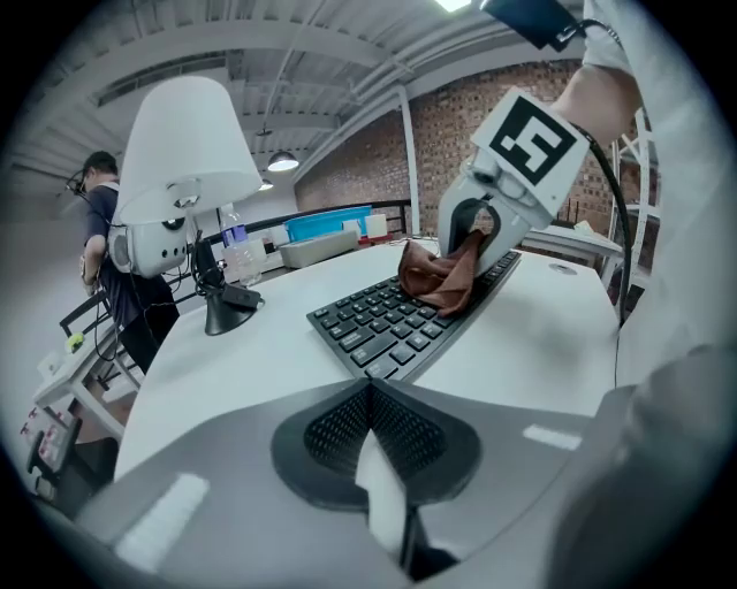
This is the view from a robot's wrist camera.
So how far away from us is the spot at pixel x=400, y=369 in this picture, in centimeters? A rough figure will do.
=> The spot at pixel x=400, y=369 sits about 12 cm away.
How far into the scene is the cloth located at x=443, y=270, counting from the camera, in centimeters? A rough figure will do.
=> That's 18 cm.
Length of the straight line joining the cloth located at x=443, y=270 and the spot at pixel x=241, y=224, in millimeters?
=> Best guess: 484 mm.
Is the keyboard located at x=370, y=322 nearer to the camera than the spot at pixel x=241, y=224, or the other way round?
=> the keyboard located at x=370, y=322
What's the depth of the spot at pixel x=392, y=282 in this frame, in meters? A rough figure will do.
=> Its depth is about 0.24 m.
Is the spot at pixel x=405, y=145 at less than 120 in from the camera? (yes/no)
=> yes
